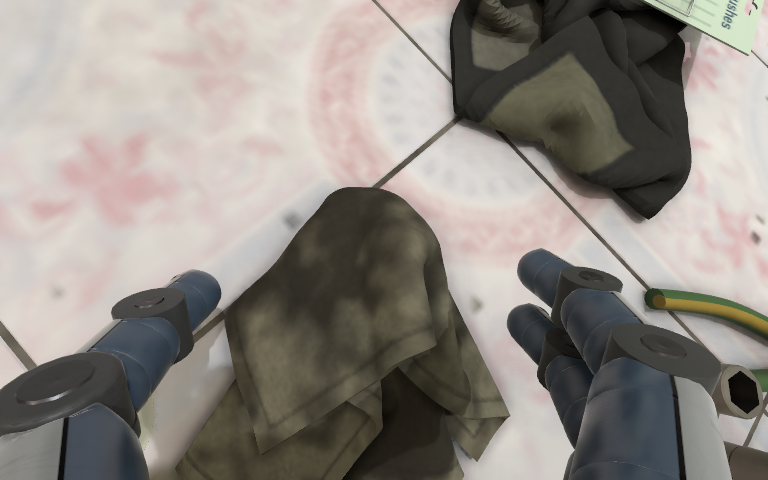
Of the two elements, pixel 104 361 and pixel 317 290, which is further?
pixel 317 290

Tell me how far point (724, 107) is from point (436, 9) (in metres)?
0.28

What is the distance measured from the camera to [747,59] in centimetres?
33.4

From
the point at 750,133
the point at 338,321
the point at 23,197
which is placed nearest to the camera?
the point at 338,321

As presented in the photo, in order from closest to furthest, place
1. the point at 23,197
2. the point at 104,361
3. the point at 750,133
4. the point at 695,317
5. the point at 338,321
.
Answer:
1. the point at 104,361
2. the point at 338,321
3. the point at 23,197
4. the point at 695,317
5. the point at 750,133

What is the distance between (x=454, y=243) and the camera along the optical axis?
0.736 feet

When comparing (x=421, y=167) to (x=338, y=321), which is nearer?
(x=338, y=321)

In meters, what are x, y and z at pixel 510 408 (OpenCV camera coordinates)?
(0.078, 0.104, 0.205)

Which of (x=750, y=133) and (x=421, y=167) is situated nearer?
(x=421, y=167)

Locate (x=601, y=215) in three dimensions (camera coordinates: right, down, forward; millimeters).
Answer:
(166, -19, 253)

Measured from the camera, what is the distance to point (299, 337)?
0.519 ft

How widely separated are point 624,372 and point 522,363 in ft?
0.55

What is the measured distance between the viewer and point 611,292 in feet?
0.29

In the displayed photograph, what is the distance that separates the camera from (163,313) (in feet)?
0.31

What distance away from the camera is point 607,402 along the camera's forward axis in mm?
56

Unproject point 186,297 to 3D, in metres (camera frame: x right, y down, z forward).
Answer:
(-0.064, 0.019, 0.108)

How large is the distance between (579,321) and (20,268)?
0.836 ft

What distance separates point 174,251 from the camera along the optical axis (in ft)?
0.62

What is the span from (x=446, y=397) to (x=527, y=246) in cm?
12.9

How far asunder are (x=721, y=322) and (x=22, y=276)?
0.45 metres

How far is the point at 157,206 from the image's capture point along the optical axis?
19.3cm

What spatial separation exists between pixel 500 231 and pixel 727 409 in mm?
142

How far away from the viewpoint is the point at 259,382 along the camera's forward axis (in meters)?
0.16
